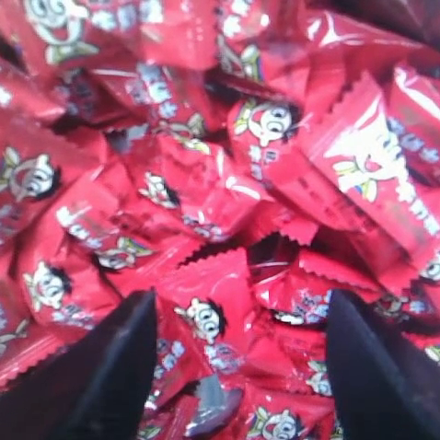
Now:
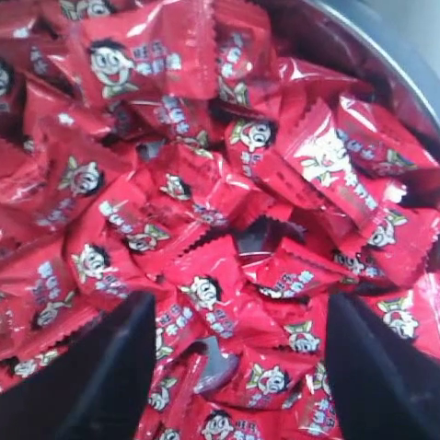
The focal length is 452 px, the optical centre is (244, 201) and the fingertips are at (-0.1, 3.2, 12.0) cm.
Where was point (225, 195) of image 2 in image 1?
[226, 204]
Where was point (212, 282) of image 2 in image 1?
[215, 308]
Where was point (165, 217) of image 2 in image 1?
[145, 229]
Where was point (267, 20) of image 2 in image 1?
out of view
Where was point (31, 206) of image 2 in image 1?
out of view
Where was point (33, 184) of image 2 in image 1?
out of view
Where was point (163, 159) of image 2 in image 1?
[140, 154]
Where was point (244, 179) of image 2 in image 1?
[252, 184]
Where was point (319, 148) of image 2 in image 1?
[362, 145]
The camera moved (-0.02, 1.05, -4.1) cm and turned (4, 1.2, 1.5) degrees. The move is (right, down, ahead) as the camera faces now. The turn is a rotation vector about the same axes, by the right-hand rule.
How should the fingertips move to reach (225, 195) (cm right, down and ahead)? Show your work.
Match in image 1: (226, 204)
Lens distortion: small
Without the rotation = (226, 204) rotated by (-4, -1.2, -1.5) degrees = (217, 236)
Disparity in y = 236 − 195 = 41 px
Pixels from centre = 236 − 201 = 35 px
Depth = (focal length × move down − pixels from centre × move ahead) / disparity = (452 × 1.05 − 35 × (-4.1)) / 41 = (474.6 − (-143.5)) / 41 = 618.1 / 41 = 15.1 cm
Right of the camera = (x − centre x) × depth / focal length = (225 − 244) × 15.1 / 452 = -0.6 cm
Down from the camera = (y − centre y) × depth / focal length = (195 − 201) × 15.1 / 452 = -0.2 cm
From the fingertips = (right, down, depth) − fingertips = (-0.6, -0.2, 15.1) − (-0.1, 3.2, 12.0) = (-0.5, -3.4, 3.1) cm
Would closing now pinch that exact spot? no
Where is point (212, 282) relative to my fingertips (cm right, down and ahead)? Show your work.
Match in image 1: (215, 308)
Lens distortion: small
Without the rotation = (215, 308) rotated by (-4, -1.2, -1.5) degrees = (208, 343)
Disparity in y = 343 − 282 = 61 px
Pixels from centre = 343 − 201 = 142 px
Depth = (focal length × move down − pixels from centre × move ahead) / disparity = (452 × 1.05 − 142 × (-4.1)) / 61 = (474.6 − (-582.2)) / 61 = 1056.8 / 61 = 17.3 cm
Right of the camera = (x − centre x) × depth / focal length = (212 − 244) × 17.3 / 452 = -1.2 cm
Down from the camera = (y − centre y) × depth / focal length = (282 − 201) × 17.3 / 452 = 3.1 cm
From the fingertips = (right, down, depth) − fingertips = (-1.2, 3.1, 17.3) − (-0.1, 3.2, 12.0) = (-1.1, -0.1, 5.3) cm
Would closing now pinch that exact spot? no
